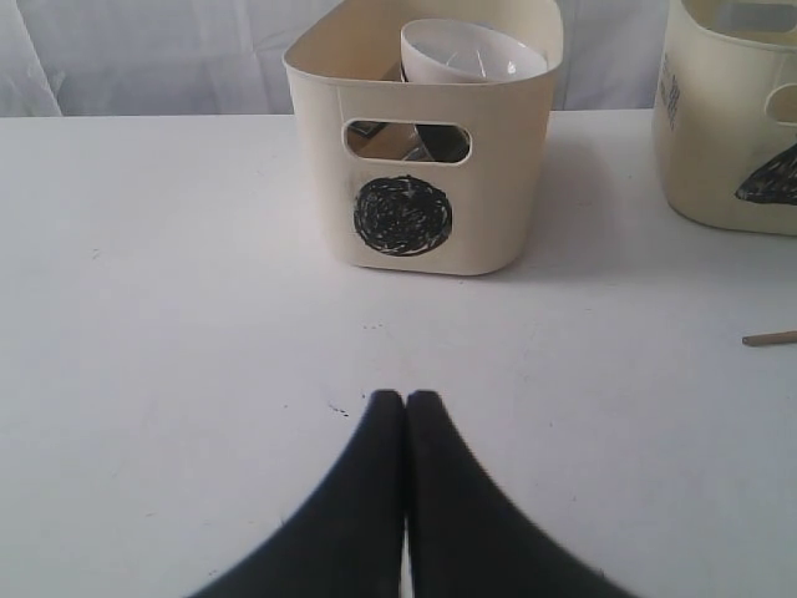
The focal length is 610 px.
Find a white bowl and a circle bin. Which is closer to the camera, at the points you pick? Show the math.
White bowl: at (443, 50), depth ≈ 48.0 cm
Circle bin: at (396, 214), depth ≈ 40.5 cm
Depths: 40.5 < 48.0
Closer: circle bin
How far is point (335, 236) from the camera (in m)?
0.43
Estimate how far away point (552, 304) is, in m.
0.41
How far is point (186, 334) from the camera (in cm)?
39.3
